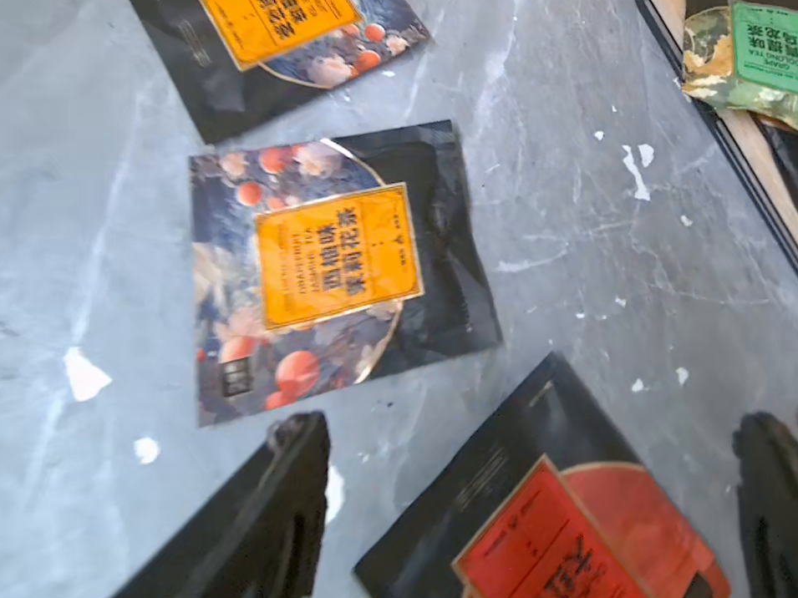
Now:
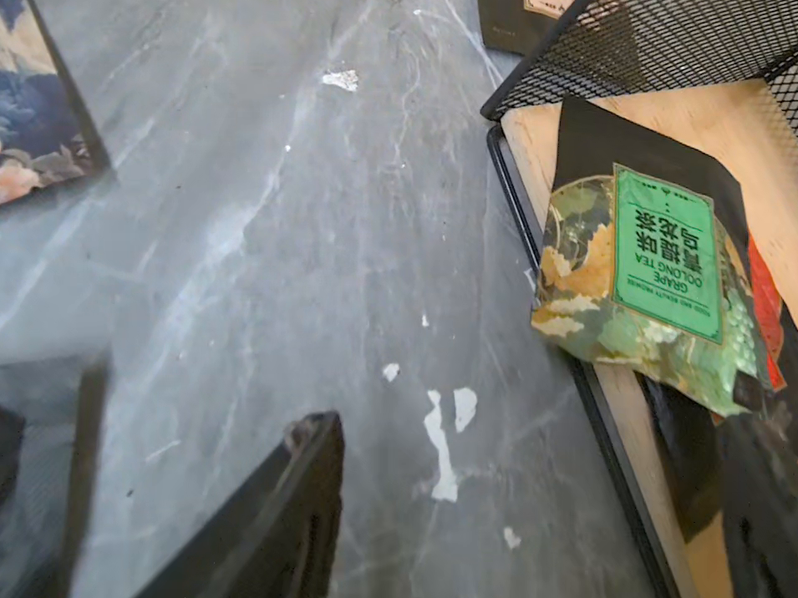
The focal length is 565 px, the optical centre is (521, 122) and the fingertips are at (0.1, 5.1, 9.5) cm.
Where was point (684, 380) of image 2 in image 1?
[790, 118]
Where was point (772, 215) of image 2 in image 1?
out of view
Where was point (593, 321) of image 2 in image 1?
[723, 89]
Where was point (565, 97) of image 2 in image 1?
out of view
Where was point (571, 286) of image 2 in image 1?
[705, 71]
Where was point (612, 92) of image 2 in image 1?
out of view
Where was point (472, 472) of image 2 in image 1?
[657, 187]
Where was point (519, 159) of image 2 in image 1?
[659, 6]
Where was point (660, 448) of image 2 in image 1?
[778, 166]
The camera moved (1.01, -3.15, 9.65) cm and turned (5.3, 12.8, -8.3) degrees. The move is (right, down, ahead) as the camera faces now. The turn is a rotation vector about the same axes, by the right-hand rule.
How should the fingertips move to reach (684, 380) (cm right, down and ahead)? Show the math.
In image 1: (790, 118)
Lens distortion: small, but non-square pixels can throw off triangulation
Estimated depth ≈ 15.2 cm
Right of the camera ≈ 4.4 cm
Down from the camera ≈ 6.5 cm
Offset = (right, down, depth) − fingertips = (4.4, 6.5, 15.2) − (0.1, 5.1, 9.5) = (4.3, 1.4, 5.7) cm
Between the fingers? no
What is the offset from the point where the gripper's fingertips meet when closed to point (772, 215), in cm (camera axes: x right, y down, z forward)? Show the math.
In image 1: out of view, so can't triangulate
Estimated depth ≈ 23.2 cm
Right of the camera ≈ 10.3 cm
Down from the camera ≈ 3.6 cm
Offset = (right, down, depth) − fingertips = (10.3, 3.6, 23.2) − (0.1, 5.1, 9.5) = (10.2, -1.5, 13.7) cm
Between the fingers? no
